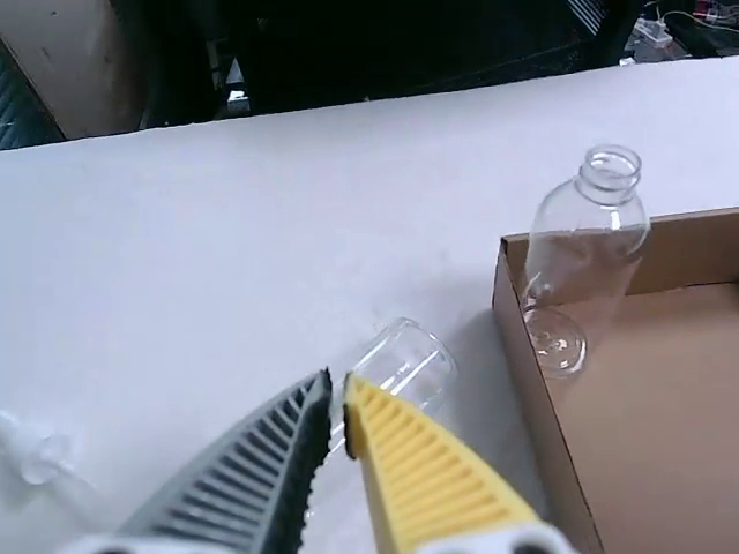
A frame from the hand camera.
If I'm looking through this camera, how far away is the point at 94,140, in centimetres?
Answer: 39.8 centimetres
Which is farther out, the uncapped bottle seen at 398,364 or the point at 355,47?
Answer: the point at 355,47
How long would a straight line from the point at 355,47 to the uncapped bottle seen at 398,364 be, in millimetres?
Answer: 428 millimetres
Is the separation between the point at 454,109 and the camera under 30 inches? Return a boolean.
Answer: true
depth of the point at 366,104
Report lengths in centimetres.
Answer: 40.6 centimetres
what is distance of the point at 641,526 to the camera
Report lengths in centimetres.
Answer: 20.4 centimetres
